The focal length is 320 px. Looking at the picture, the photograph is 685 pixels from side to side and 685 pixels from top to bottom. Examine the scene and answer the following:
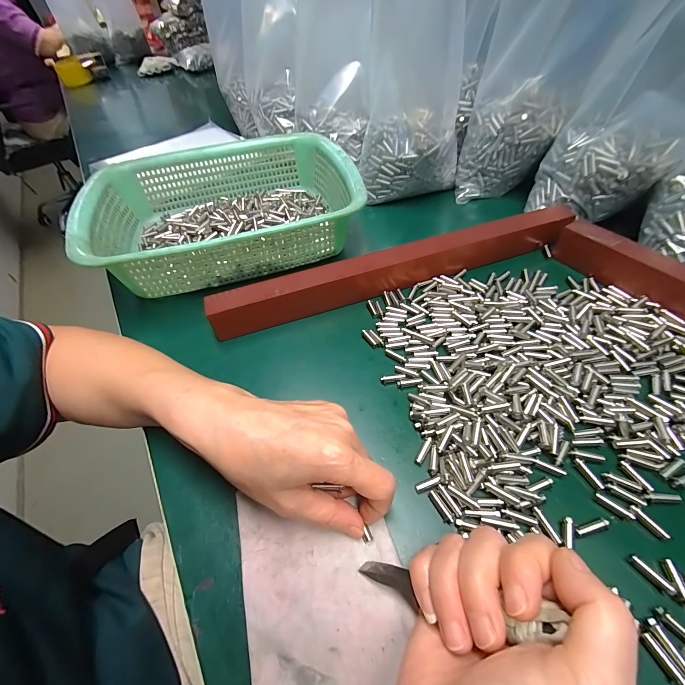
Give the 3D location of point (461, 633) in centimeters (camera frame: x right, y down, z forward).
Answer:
(5.0, 12.2, 13.4)

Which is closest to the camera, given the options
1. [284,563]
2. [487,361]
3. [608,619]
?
[608,619]

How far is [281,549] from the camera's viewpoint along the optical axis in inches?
7.81

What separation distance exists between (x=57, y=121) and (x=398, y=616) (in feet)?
7.567

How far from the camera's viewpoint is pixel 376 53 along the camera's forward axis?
41.6 cm

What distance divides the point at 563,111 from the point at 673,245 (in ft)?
0.671

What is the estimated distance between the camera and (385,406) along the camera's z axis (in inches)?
10.23

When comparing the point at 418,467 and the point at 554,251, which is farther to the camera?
the point at 554,251

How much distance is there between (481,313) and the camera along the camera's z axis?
12.10 inches

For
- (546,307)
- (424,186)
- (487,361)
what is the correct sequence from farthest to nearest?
(424,186)
(546,307)
(487,361)

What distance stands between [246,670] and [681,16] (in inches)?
21.52

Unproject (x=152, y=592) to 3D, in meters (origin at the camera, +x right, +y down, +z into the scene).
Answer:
(-0.185, 0.243, 0.312)

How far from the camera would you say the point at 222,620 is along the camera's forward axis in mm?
179

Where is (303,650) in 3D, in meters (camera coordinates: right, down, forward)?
(-0.021, 0.161, 0.168)

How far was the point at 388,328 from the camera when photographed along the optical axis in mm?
307

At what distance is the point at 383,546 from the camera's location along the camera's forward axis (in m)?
0.196

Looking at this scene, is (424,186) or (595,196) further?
(424,186)

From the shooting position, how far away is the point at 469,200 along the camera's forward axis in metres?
0.453

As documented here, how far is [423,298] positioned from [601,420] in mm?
175

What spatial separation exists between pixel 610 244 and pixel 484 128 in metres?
0.218

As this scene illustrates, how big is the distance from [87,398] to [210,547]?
13.5 cm

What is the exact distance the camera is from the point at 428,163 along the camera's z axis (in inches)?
16.24

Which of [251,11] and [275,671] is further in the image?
[251,11]
